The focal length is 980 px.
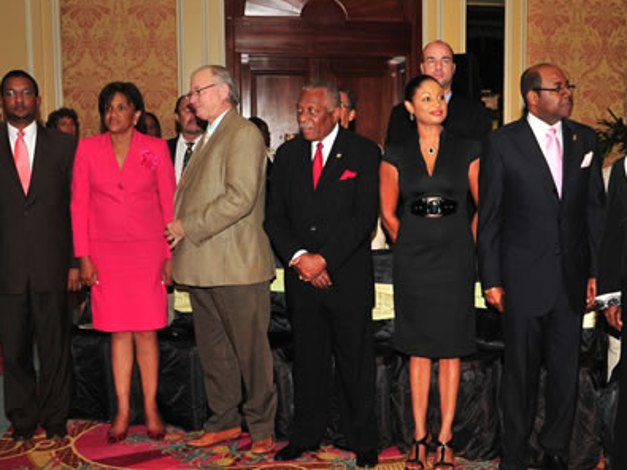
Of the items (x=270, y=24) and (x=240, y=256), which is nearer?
(x=240, y=256)

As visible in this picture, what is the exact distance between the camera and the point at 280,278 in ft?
16.6

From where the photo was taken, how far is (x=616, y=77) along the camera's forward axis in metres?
9.29

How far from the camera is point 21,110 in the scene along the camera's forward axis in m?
4.57

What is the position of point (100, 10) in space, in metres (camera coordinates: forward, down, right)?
(8.94, -1.94, -1.82)

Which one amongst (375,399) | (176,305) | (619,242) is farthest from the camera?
(176,305)

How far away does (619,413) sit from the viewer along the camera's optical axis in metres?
3.69

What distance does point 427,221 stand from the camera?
397 centimetres

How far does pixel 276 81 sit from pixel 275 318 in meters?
4.35

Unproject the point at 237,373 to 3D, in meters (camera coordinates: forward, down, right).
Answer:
(4.61, 0.65, -0.35)

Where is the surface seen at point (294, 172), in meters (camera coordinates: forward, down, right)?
(4.29, -0.27, -0.08)

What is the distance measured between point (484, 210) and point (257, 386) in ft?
4.55

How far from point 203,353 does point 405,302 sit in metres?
1.07

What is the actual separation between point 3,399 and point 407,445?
2.10 metres

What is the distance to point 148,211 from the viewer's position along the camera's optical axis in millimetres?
4542

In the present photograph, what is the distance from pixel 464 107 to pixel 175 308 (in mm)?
1817

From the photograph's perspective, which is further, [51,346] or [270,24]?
[270,24]

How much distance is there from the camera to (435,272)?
13.0 feet

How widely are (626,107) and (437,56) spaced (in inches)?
214

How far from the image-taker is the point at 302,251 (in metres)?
4.21

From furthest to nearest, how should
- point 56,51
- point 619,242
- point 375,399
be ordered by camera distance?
1. point 56,51
2. point 375,399
3. point 619,242

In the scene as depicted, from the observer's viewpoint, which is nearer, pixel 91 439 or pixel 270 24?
pixel 91 439

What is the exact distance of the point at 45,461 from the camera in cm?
444
